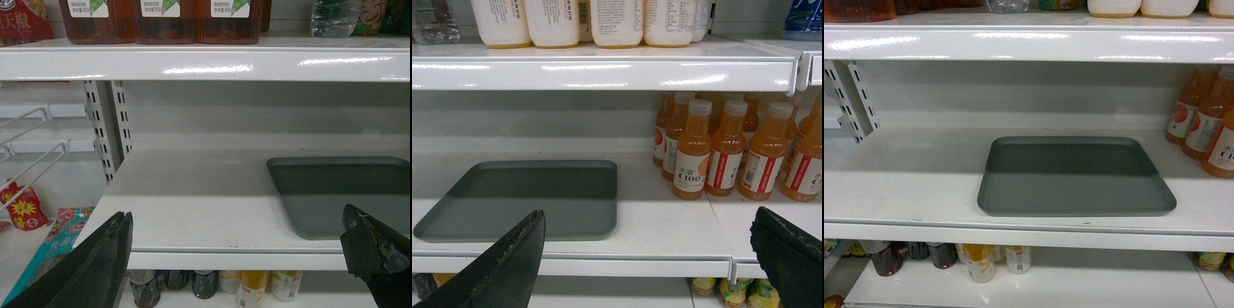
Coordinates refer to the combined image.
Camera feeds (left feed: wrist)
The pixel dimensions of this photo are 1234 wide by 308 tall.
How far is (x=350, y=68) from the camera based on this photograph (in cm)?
26.7

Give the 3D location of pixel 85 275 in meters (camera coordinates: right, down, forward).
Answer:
(-0.035, 0.032, 0.070)

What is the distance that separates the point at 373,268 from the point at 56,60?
0.315m

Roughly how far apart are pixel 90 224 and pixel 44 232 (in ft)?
1.387

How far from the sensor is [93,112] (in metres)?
0.669

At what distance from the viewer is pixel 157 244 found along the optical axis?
42.2 cm

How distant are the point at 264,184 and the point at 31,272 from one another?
23.72 inches

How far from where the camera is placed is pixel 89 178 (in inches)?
32.01

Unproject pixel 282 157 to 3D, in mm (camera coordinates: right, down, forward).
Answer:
(186, -7, 687)

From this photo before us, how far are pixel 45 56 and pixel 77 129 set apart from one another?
47.3 centimetres

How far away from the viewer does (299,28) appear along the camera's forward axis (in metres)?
0.552

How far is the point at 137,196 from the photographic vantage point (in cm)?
53.6

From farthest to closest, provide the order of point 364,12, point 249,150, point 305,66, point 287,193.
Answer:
point 249,150, point 287,193, point 364,12, point 305,66

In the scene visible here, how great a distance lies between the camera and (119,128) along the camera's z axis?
0.686 m

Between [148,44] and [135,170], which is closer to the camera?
[148,44]

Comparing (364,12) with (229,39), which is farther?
(364,12)

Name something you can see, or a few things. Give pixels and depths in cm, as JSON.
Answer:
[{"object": "slotted white uprights", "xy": [105, 129], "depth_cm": 69.1}]

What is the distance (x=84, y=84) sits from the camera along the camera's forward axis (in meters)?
0.627
